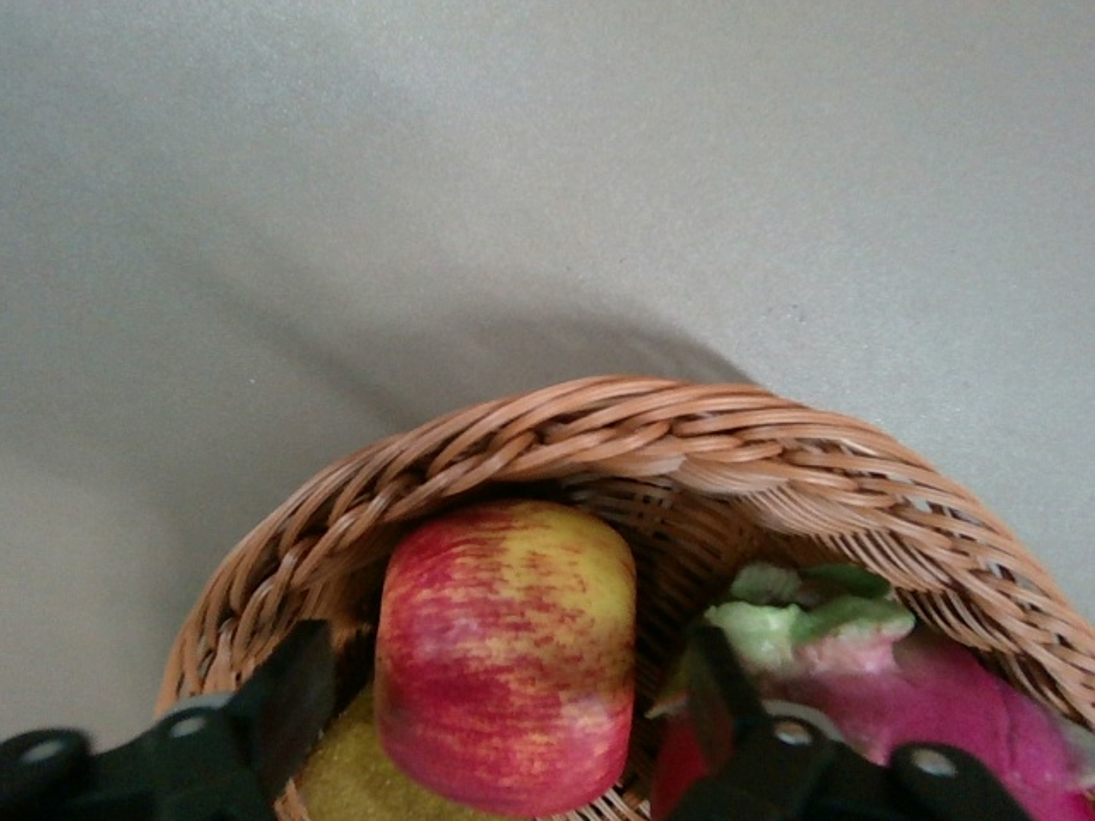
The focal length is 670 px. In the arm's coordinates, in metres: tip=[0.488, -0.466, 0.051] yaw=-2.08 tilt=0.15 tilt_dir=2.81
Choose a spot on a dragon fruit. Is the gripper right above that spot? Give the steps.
Dragon fruit: at (957, 719)
Spot straight below the gripper: (511, 668)
Gap right in the picture ≈ 0.094 m
Gap up in the picture ≈ 0.003 m
Picture right, in the arm's axes = (cos(yaw), sin(yaw)) = (cos(-2.08), sin(-2.08)) = (-0.487, -0.873)
Picture up, in the arm's axes = (-sin(yaw), cos(yaw)) = (0.873, -0.487)
Move = gap right × picture right + gap up × picture up = 0.094 × (-0.487, -0.873) + 0.003 × (0.873, -0.487) = (-0.043, -0.084) m
Goal = tip + move = (0.488, -0.466) + (-0.043, -0.084) = (0.445, -0.550) m
Length of the move = √((-0.043)² + (-0.084)²) = 0.094 m
Lined up (within 0.02 m)? 0.094 ≥ 0.02, so no
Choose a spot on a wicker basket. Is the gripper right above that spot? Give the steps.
Wicker basket: at (616, 430)
Spot straight below the gripper: (511, 668)
Gap right in the picture ≈ 0.025 m
Gap up in the picture ≈ 0.063 m
Picture right, in the arm's axes = (cos(yaw), sin(yaw)) = (cos(-2.08), sin(-2.08)) = (-0.487, -0.873)
Picture up, in the arm's axes = (-sin(yaw), cos(yaw)) = (0.873, -0.487)
Move = gap right × picture right + gap up × picture up = 0.025 × (-0.487, -0.873) + 0.063 × (0.873, -0.487) = (0.043, -0.053) m
Goal = tip + move = (0.488, -0.466) + (0.043, -0.053) = (0.531, -0.519) m
Length of the move = √(0.043² + (-0.053)²) = 0.068 m
Lined up (within 0.02 m)? 0.068 ≥ 0.02, so no
